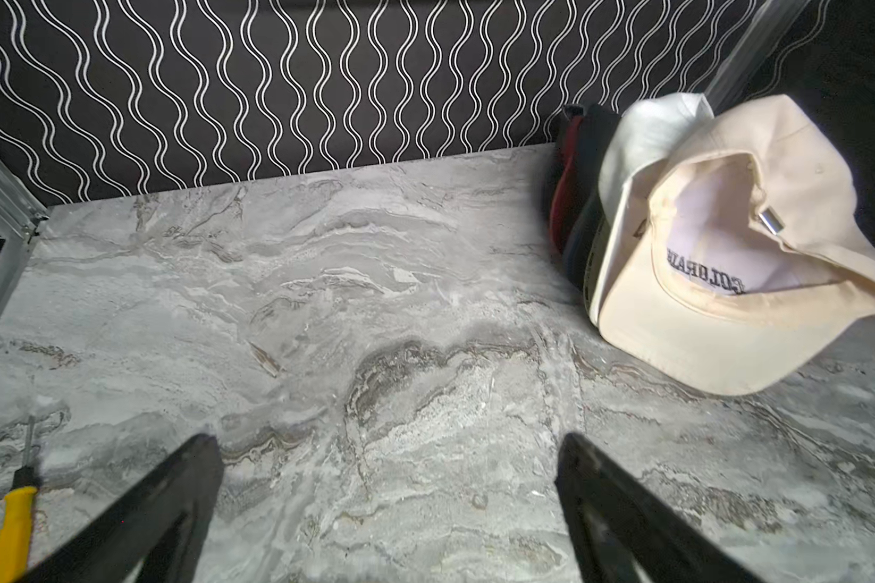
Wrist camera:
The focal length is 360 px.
the cap at column 714, row 332 fingertip range ... 40.4 cm
